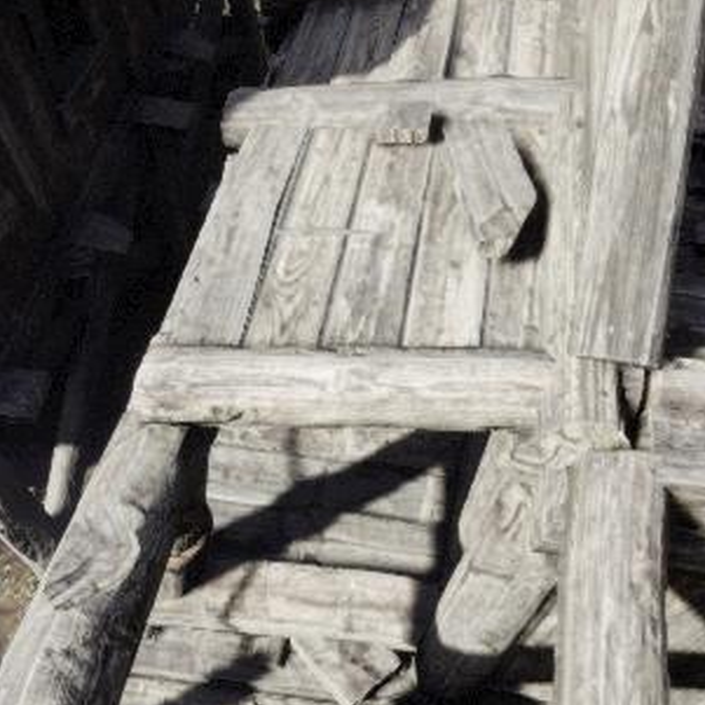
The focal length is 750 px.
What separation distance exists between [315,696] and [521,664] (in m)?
1.60

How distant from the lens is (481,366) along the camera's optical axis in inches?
139

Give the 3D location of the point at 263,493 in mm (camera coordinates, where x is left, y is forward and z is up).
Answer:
(708, 6487, -1190)

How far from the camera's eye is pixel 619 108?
11.0 feet

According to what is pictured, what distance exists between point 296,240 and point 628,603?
9.01 ft

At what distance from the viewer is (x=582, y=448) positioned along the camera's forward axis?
10.9 ft

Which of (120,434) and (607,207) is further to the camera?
(120,434)

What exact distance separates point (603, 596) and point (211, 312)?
251 cm

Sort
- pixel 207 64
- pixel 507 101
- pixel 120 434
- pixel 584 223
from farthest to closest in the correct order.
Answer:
pixel 207 64, pixel 507 101, pixel 120 434, pixel 584 223

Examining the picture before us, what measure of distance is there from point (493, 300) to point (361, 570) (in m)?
2.83

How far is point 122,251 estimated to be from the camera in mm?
7604

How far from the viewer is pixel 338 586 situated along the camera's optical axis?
5.82 m

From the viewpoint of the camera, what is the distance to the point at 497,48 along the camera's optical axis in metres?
5.41

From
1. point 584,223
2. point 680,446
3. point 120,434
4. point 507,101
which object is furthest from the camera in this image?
point 507,101

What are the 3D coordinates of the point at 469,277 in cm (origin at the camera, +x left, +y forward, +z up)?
(-67, 409, 41)

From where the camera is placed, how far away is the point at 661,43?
3.27m

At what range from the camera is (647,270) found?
323cm

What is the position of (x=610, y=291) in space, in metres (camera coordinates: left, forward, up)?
(-1.17, 3.26, 0.27)

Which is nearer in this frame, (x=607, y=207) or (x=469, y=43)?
(x=607, y=207)

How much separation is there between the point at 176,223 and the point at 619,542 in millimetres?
8893

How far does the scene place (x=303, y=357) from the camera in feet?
12.4

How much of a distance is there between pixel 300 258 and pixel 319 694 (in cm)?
327

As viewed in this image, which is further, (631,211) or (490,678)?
(490,678)
